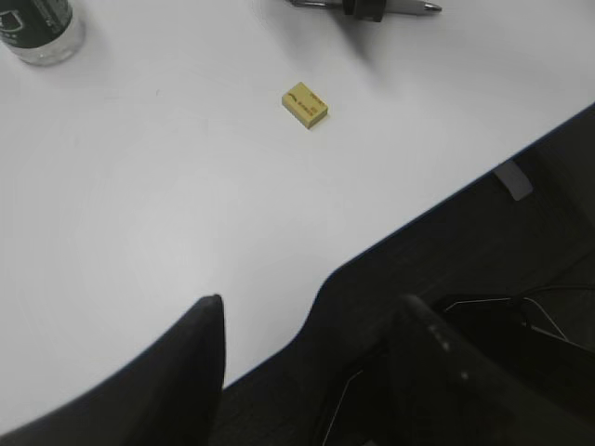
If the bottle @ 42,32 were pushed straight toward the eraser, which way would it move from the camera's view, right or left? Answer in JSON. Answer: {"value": "right"}
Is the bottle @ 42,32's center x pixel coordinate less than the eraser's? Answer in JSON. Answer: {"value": "yes"}
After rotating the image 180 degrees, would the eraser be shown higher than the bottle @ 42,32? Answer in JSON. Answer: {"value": "yes"}
